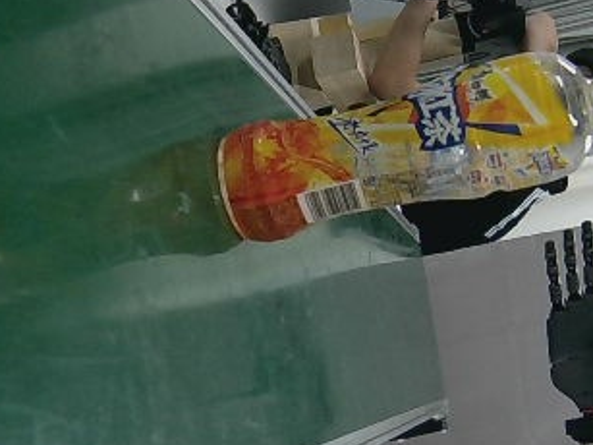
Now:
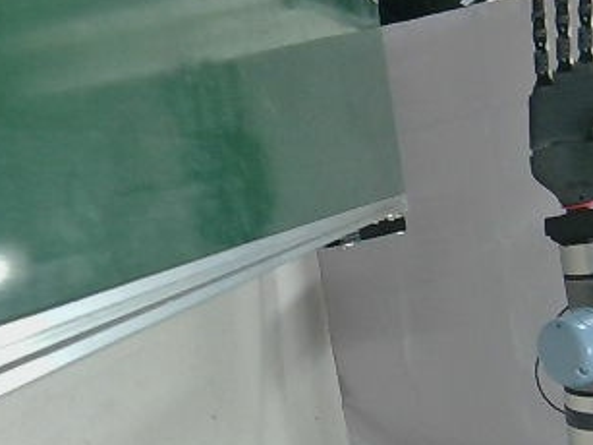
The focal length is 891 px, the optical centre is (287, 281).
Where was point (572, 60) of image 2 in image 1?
[580, 292]
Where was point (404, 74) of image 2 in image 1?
[441, 297]
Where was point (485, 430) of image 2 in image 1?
out of view
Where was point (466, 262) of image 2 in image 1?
out of view
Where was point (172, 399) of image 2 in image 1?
out of view
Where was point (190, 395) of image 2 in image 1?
out of view
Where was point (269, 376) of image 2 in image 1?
out of view
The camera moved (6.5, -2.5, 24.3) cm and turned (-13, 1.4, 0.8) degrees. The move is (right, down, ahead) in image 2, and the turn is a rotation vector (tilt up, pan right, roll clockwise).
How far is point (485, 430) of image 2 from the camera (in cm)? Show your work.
In image 1: out of view, so can't triangulate
Depth ≈ 144.5 cm
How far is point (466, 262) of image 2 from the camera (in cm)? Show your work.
In image 1: out of view, so can't triangulate
Depth ≈ 143.2 cm
